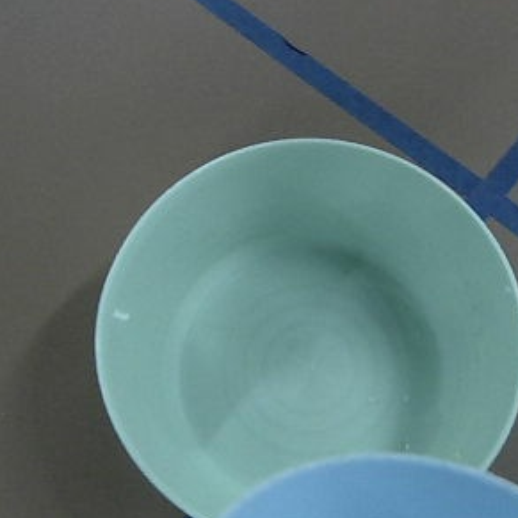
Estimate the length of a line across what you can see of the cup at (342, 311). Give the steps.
True size ≈ 12.2 cm
Opposite edges: (96, 359), (512, 278)
Apparent size = √((512 − 96)² + (359 − 278)²) = 424 px
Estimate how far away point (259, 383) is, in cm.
27.0
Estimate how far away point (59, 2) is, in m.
0.336
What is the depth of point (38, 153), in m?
0.308
